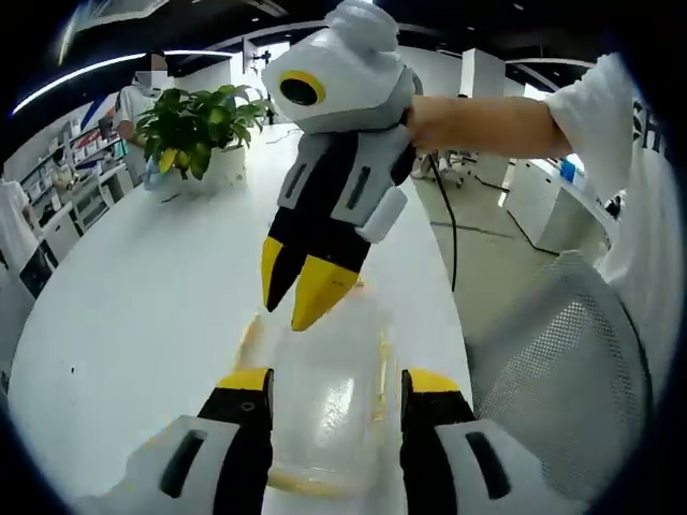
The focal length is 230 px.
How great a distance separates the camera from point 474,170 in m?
3.074

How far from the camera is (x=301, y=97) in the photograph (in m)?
0.097

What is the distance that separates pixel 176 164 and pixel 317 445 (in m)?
0.575

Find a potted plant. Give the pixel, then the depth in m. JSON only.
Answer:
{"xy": [200, 123], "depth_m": 0.373}

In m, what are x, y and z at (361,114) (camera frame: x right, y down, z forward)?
(0.011, -0.078, 0.099)

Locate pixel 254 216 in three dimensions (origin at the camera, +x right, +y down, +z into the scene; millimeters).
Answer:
(-175, -99, 435)

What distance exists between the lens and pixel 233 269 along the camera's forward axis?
0.321m

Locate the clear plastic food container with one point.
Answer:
[323,414]

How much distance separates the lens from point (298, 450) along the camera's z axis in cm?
15.3

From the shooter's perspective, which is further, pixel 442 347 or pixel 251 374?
pixel 442 347

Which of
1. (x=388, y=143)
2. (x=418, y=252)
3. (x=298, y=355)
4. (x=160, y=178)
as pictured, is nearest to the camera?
(x=388, y=143)

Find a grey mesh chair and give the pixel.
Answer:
(558, 365)

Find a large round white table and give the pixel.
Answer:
(140, 311)

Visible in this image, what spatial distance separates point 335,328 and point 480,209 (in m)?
2.638

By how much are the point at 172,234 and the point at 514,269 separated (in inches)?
84.33

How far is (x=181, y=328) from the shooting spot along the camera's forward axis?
23.8cm

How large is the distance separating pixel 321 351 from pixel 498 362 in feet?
0.655

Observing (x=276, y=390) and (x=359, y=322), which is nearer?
(x=276, y=390)

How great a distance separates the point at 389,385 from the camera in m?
0.204

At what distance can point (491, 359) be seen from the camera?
0.199 metres

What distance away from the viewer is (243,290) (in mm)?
292
